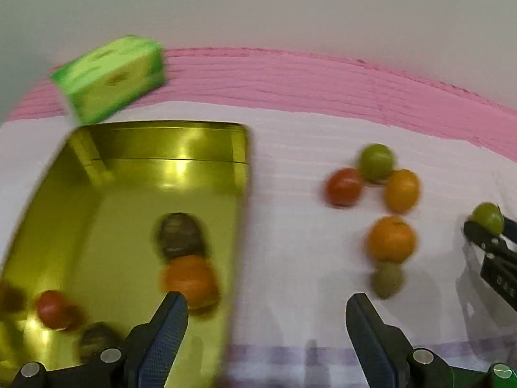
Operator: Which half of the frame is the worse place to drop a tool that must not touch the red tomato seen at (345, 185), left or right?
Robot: right
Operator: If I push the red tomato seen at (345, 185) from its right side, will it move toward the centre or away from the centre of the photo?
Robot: toward the centre
